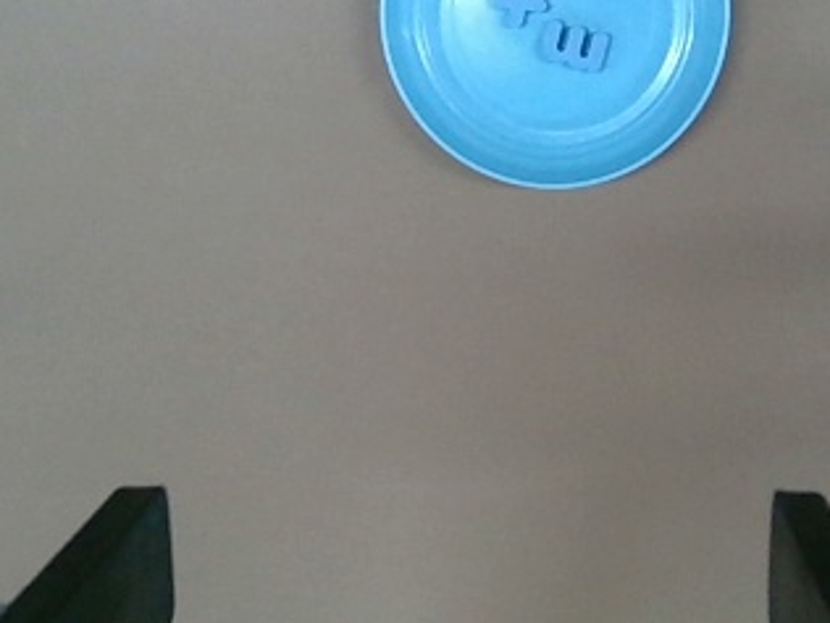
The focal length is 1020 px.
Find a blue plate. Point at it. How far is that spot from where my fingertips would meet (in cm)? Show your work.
Where the fingertips would meet: at (469, 549), depth ≈ 16.4 cm
Blue plate: at (471, 90), depth ≈ 60.5 cm
Ahead = object depth - fingertip depth = 60.5 - 16.4 = 44.1 cm
Right of the fingertips ≈ -2.6 cm
Down from the fingertips ≈ -10.6 cm
Total distance = √(ahead² + right² + down²) = √(44.1² + (-2.6)² + (-10.6)²) = 45.4 cm
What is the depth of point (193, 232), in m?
0.629
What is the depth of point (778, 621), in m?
0.144
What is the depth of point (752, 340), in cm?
63.5
